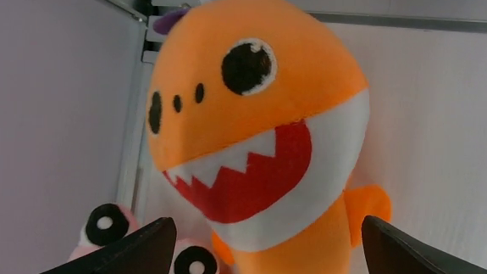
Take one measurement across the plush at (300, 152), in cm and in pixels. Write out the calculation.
Actual size: about 8.9 cm
Opposite edges: (184, 198), (366, 127)
Size in pixels = sqrt((366 - 184)^2 + (198 - 127)^2) = 195 px
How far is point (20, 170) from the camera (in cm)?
24.9
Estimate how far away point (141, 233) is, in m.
0.118
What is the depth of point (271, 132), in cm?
12.8
